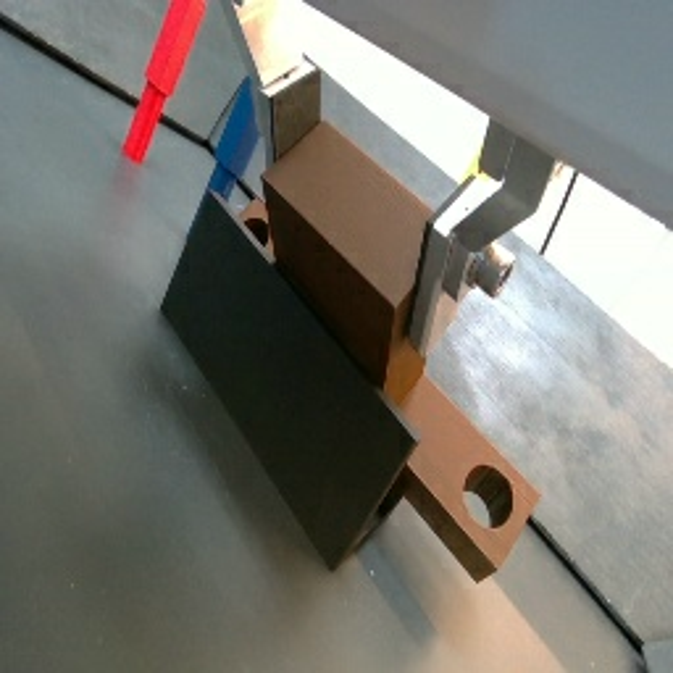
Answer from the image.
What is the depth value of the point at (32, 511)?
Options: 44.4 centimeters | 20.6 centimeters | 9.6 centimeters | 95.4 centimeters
9.6 centimeters
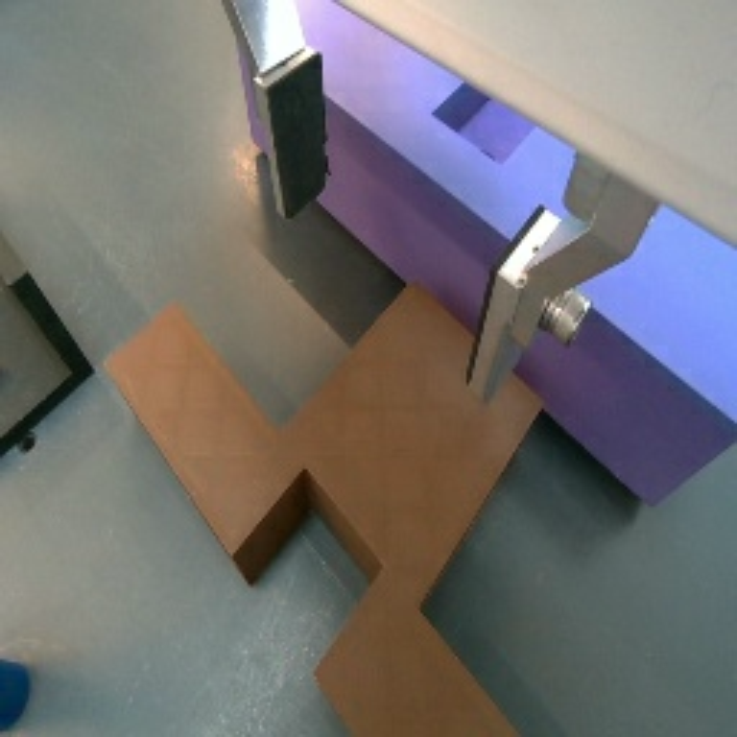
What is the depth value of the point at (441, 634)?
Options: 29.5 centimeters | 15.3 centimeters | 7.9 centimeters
15.3 centimeters
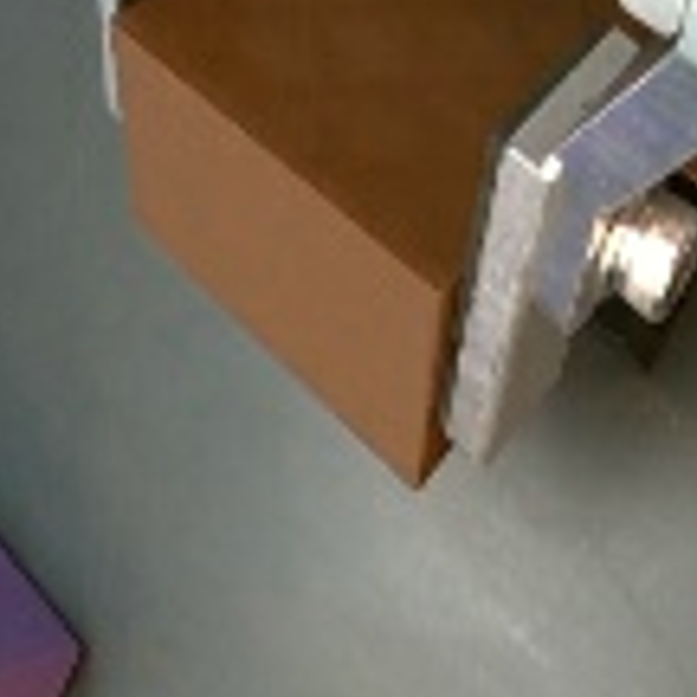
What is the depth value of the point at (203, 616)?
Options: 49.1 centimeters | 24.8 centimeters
24.8 centimeters
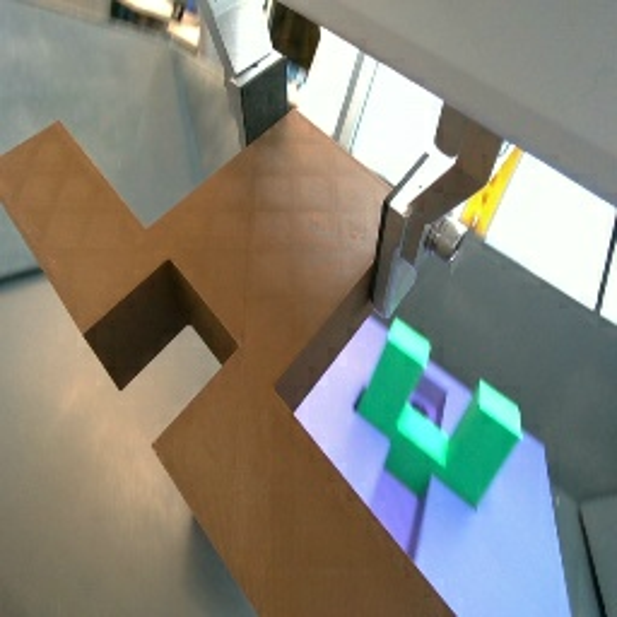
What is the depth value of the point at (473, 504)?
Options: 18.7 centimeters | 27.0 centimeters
27.0 centimeters
